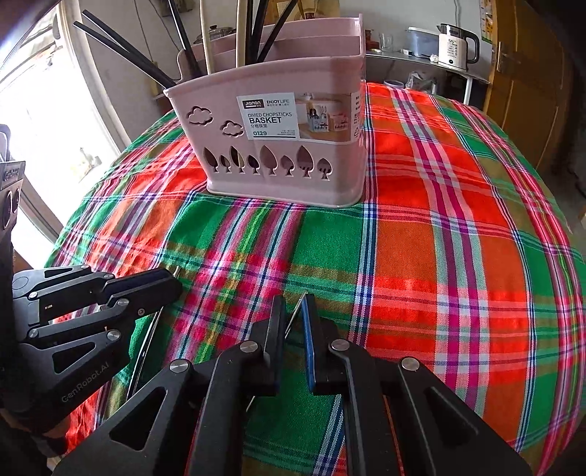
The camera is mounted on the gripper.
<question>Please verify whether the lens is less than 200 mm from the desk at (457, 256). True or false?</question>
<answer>True</answer>
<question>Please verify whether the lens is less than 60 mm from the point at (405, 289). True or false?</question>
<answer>False</answer>
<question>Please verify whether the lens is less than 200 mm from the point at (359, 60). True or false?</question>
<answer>True</answer>
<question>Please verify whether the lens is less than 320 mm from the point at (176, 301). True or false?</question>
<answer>True</answer>
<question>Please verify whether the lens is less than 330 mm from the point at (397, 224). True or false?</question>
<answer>True</answer>
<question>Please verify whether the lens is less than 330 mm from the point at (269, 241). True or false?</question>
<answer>True</answer>
